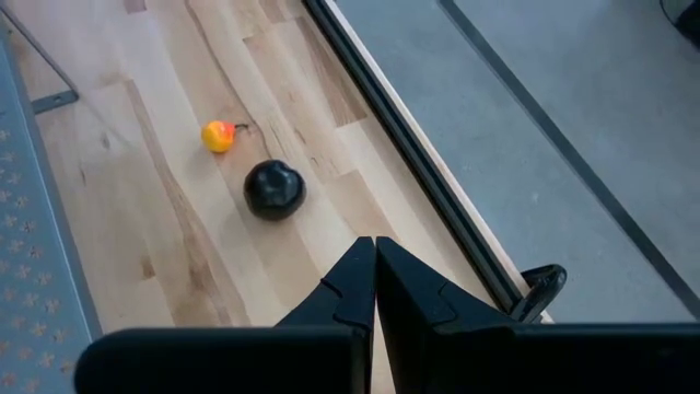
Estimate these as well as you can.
**Question:** Tell me: the spot at pixel (520,236) or the spot at pixel (120,188), which is nearer the camera?
a. the spot at pixel (120,188)
b. the spot at pixel (520,236)
**Answer:** a

**Question:** What's the depth of the spot at pixel (209,109) in this frame?
a. 5.0 centimeters
b. 39.3 centimeters
c. 19.8 centimeters
d. 10.0 centimeters
**Answer:** b

**Question:** Give the depth of the spot at pixel (534,201) relative to the camera.
a. 76.5 centimeters
b. 141.6 centimeters
c. 41.3 centimeters
d. 22.3 centimeters
**Answer:** b

**Question:** Can you tell me which is farther away, the spot at pixel (526,139) or the spot at pixel (201,213)?
a. the spot at pixel (526,139)
b. the spot at pixel (201,213)
**Answer:** a

**Question:** Is it more than 70 centimeters from the camera to the spot at pixel (141,146)?
a. No
b. Yes
**Answer:** a

